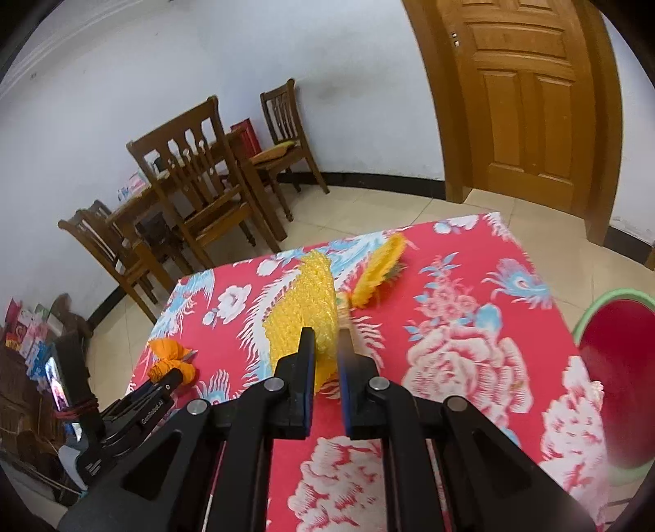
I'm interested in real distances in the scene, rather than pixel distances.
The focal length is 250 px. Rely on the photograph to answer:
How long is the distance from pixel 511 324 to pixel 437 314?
79 mm

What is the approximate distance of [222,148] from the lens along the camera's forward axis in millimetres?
953

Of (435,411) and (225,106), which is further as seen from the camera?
(225,106)

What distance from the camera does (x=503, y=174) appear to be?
1103 mm

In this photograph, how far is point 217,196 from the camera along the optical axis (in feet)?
3.37

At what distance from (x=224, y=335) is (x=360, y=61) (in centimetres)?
149.3

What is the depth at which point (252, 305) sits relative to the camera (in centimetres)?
33.1

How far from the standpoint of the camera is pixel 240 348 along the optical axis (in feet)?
0.92

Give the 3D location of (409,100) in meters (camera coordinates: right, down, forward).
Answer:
(0.450, -0.905, 1.055)

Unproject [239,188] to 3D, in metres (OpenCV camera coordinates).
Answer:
(-0.397, -0.388, 1.084)

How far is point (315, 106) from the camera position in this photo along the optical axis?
1.48m

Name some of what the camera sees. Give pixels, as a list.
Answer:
- wooden door [523,102]
- yellow foam net sheet [305,315]

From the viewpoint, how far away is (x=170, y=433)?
0.161ft

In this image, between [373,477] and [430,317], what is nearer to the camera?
[373,477]

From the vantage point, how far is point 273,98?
154.7cm

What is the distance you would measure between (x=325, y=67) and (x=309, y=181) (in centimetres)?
102.9

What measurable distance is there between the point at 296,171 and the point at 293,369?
7.198 ft

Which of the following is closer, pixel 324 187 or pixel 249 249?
pixel 249 249
